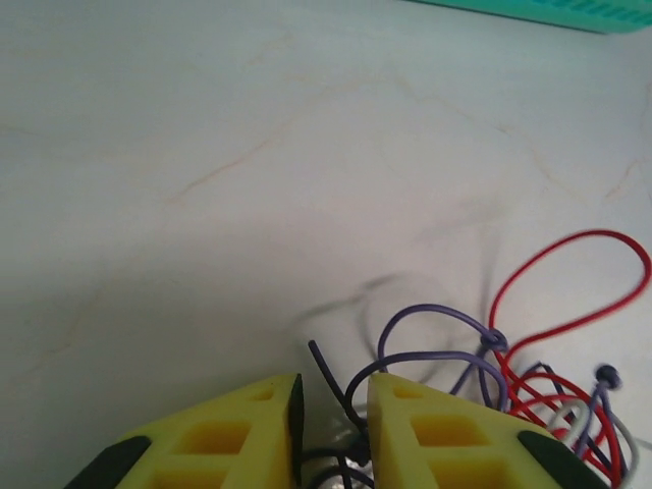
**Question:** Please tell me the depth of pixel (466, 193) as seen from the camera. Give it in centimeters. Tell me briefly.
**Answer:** Somewhere near 13.3 centimeters.

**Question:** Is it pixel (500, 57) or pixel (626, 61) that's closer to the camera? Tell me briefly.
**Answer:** That's pixel (500, 57).

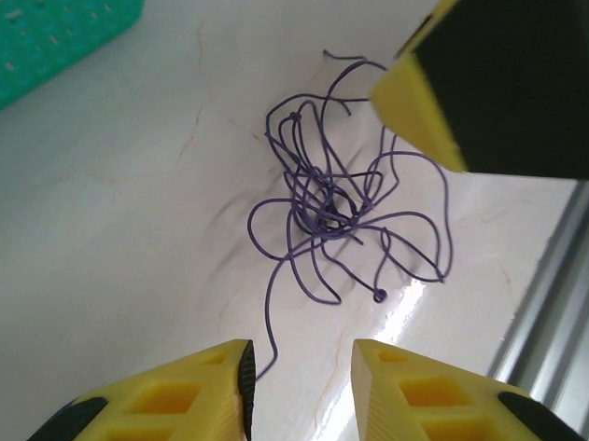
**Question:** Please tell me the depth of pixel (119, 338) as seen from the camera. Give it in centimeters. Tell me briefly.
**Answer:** Somewhere near 17.4 centimeters.

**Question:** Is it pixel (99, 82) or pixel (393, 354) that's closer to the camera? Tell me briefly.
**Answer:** That's pixel (393, 354).

